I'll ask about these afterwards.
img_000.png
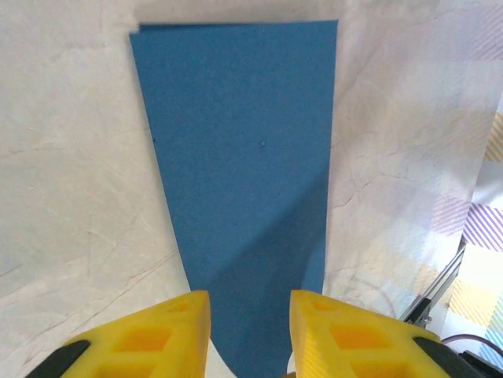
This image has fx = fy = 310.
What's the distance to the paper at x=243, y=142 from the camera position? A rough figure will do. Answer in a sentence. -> Its depth is about 14 cm.
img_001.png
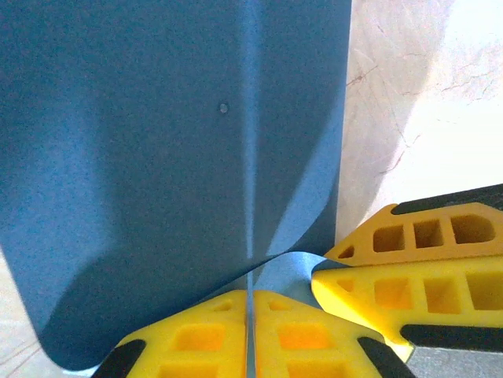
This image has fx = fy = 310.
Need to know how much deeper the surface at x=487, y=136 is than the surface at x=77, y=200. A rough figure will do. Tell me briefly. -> 20 cm, approximately.
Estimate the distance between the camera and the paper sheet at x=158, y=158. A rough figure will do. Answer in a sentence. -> That's 7 cm.
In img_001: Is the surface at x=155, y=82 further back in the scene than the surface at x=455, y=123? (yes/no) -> No.
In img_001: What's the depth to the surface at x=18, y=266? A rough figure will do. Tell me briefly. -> Approximately 6 cm.
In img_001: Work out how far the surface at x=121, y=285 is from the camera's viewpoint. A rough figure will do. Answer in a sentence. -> The depth is 7 cm.
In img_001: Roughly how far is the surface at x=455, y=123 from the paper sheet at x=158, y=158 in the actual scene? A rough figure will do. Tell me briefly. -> Around 21 cm, point to point.
